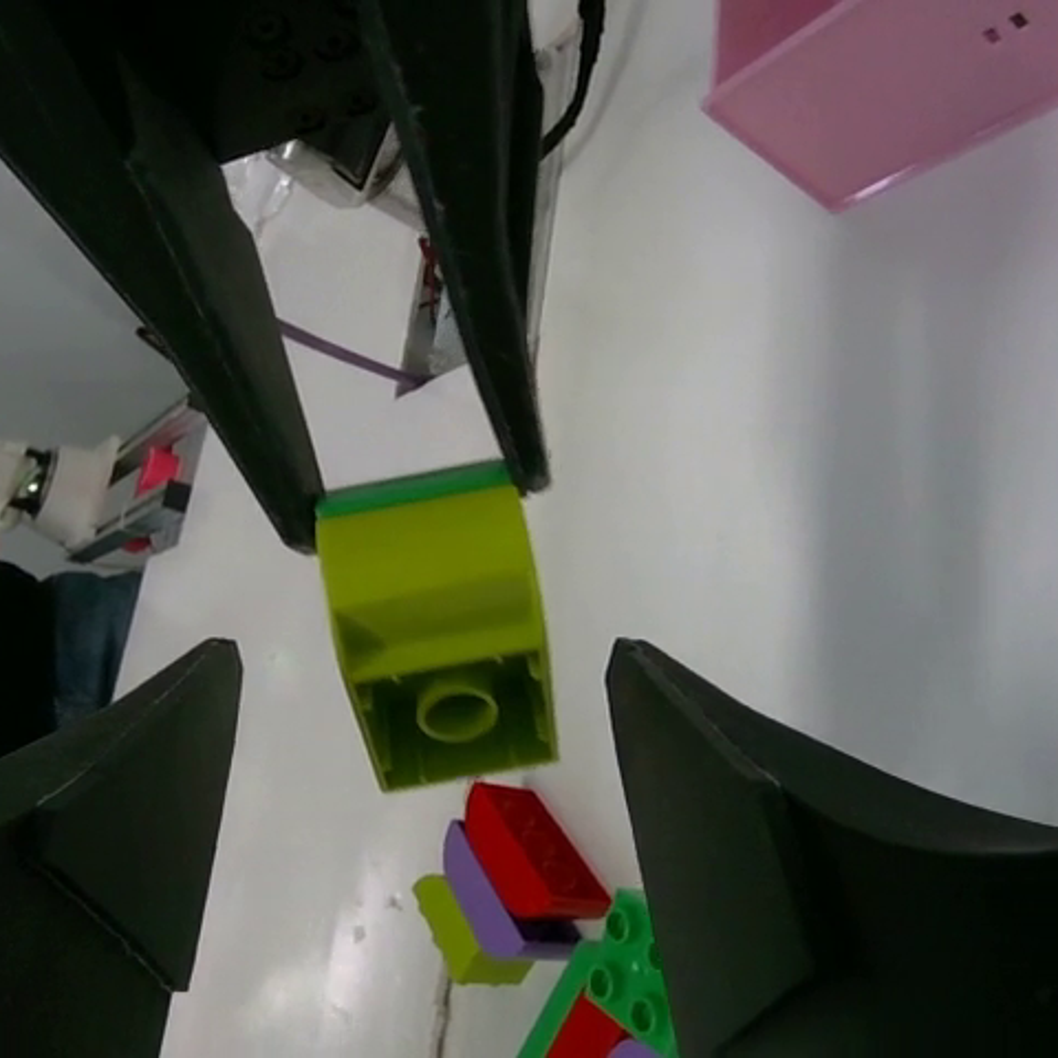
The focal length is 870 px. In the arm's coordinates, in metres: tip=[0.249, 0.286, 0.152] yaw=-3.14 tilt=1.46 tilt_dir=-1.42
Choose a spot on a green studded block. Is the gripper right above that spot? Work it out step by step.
Green studded block: pixel (424, 556)
Where the gripper would land: (910, 800)
Error right in the picture ≈ 0.022 m (measured in the arm's xy plane; from this camera angle, the point appears left of the landing spot)
Error up in the picture ≈ 0.007 m
Picture right, in the arm's axes = (cos(yaw), sin(yaw)) = (cos(-3.14), sin(-3.14)) = (-1.000, -0.002)
Picture up, in the arm's axes = (-sin(yaw), cos(yaw)) = (0.002, -1.000)
Move = error right · picture right + error up · picture up = 0.022 · (-1.000, -0.002) + 0.007 · (0.002, -1.000) = (-0.022, -0.007) m
New position = tip + move = (0.249, 0.286) + (-0.022, -0.007) = (0.227, 0.279) m
Length of the move = √((-0.022)² + (-0.007)²) = 0.023 m
Lined up (within 0.02 m)? 0.023 ≥ 0.02, so no
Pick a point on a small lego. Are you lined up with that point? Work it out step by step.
Small lego: pixel (525, 854)
Where the gripper would land: (910, 800)
Error right in the picture ≈ -0.130 m
Error up in the picture ≈ 0.003 m
Picture right, in the arm's axes = (cos(yaw), sin(yaw)) = (cos(-3.14), sin(-3.14)) = (-1.000, -0.002)
Picture up, in the arm's axes = (-sin(yaw), cos(yaw)) = (0.002, -1.000)
Move = error right · picture right + error up · picture up = -0.130 · (-1.000, -0.002) + 0.003 · (0.002, -1.000) = (0.130, -0.003) m
New position = tip + move = (0.249, 0.286) + (0.130, -0.003) = (0.379, 0.283) m
Length of the move = √(0.130² + (-0.003)²) = 0.130 m
Lined up (within 0.02 m)? 0.130 ≥ 0.02, so no
